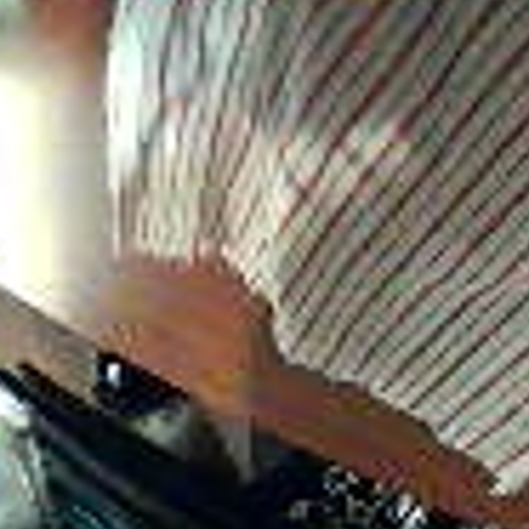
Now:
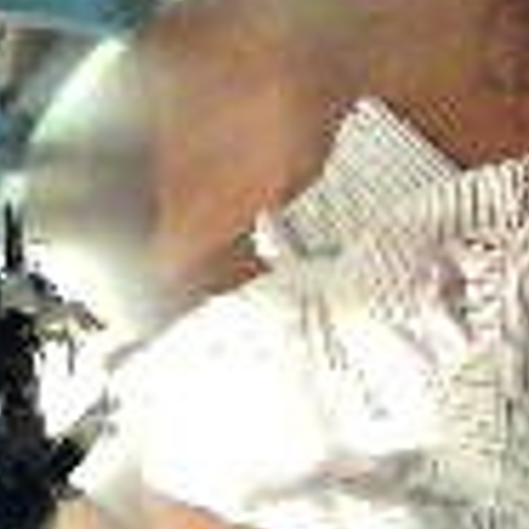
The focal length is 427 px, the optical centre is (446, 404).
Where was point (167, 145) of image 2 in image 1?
out of view
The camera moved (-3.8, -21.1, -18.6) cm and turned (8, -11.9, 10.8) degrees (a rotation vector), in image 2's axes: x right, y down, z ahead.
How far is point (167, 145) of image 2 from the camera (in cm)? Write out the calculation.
Same point in image 1: out of view, so can't triangulate
Depth by eye ≈ 29.7 cm
